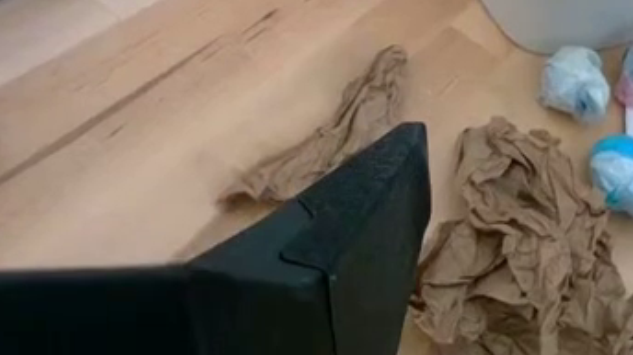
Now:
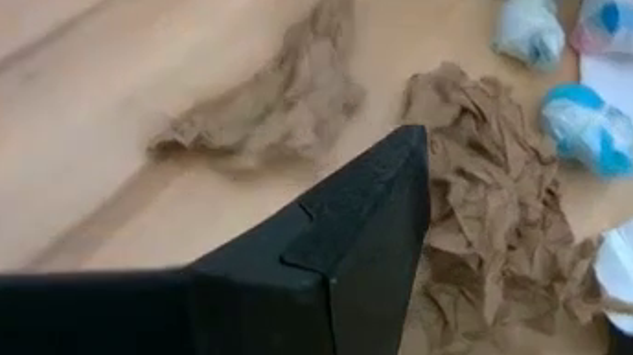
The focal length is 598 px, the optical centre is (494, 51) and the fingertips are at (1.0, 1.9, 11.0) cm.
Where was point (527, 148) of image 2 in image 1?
[577, 199]
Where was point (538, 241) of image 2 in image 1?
[590, 293]
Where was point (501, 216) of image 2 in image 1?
[554, 267]
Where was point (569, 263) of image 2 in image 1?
[622, 315]
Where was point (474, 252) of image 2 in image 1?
[528, 302]
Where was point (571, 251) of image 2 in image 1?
[623, 303]
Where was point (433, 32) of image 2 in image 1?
[482, 87]
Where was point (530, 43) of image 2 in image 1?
[577, 96]
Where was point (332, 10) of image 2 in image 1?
[386, 66]
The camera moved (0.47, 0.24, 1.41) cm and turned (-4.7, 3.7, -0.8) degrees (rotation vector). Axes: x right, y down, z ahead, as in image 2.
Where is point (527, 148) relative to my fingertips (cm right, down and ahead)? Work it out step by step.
In image 1: (577, 199)
Lens distortion: small
With the camera's turn undone = (577, 199) rotated by (4.7, -3.7, 0.8) degrees = (535, 148)
Parallax in x = 535 - 527 = 8 px, too small to triangulate
Depth ≈ 28.1 cm
Right of the camera = (x - centre x) * depth / focal length = (527 - 494) * 28.1 / 598 = 1.6 cm
Down from the camera = (y - centre y) * depth / focal length = (148 - 51) * 28.1 / 598 = 4.6 cm
From the fingertips = (right, down, depth) - fingertips = (1.6, 4.6, 28.1) - (1.0, 1.9, 11.0) = (0.6, 2.7, 17.1) cm
Is that point where the fingertips would close? no
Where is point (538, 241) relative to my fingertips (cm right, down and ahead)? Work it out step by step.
In image 1: (590, 293)
Lens distortion: small
With the camera's turn undone = (590, 293) rotated by (4.7, -3.7, 0.8) degrees = (546, 237)
Parallax in x = 546 - 538 = 8 px, too small to triangulate
Depth ≈ 25.4 cm
Right of the camera = (x - centre x) * depth / focal length = (538 - 494) * 25.4 / 598 = 1.9 cm
Down from the camera = (y - centre y) * depth / focal length = (241 - 51) * 25.4 / 598 = 8.1 cm
From the fingertips = (right, down, depth) - fingertips = (1.9, 8.1, 25.4) - (1.0, 1.9, 11.0) = (0.9, 6.2, 14.4) cm
Is that point where the fingertips would close? no
